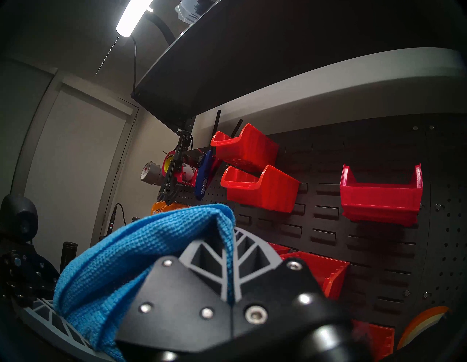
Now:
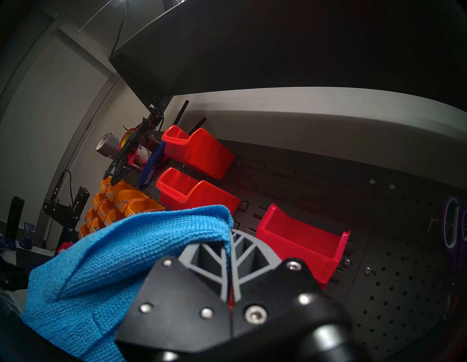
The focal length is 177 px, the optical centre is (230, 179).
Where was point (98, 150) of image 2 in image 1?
[143, 180]
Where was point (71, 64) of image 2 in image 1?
[86, 114]
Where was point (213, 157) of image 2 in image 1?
[262, 149]
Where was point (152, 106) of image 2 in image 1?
[179, 130]
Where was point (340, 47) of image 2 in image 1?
[347, 22]
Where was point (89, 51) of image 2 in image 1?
[100, 99]
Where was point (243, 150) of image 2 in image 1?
[284, 138]
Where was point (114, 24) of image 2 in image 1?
[116, 69]
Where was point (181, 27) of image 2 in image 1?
[199, 44]
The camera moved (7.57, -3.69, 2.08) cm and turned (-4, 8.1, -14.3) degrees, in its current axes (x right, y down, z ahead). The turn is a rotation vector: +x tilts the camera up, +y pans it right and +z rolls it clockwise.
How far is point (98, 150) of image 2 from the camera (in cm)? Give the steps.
Same point in image 1: (143, 180)
Lens distortion: too large to triangulate
Depth: about 64.8 cm
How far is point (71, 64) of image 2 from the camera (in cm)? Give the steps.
Same point in image 1: (86, 114)
Lens distortion: too large to triangulate
Depth: about 146.2 cm
